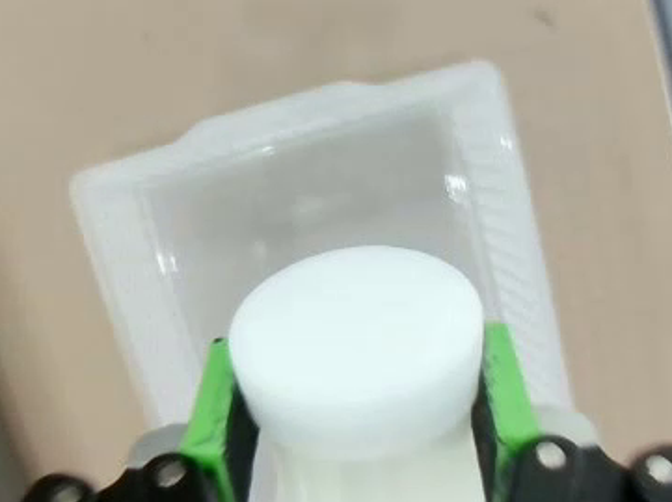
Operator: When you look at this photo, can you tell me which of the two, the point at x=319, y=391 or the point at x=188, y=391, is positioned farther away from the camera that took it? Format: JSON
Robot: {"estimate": "point at x=188, y=391"}
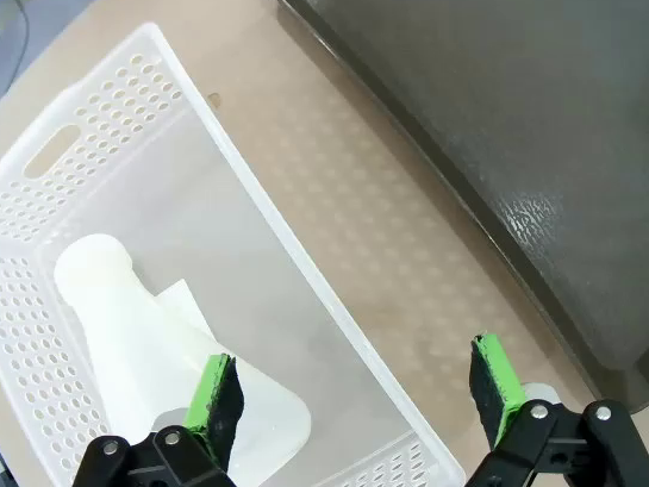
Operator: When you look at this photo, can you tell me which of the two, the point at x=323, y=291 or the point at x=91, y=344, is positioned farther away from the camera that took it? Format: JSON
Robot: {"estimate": "point at x=91, y=344"}
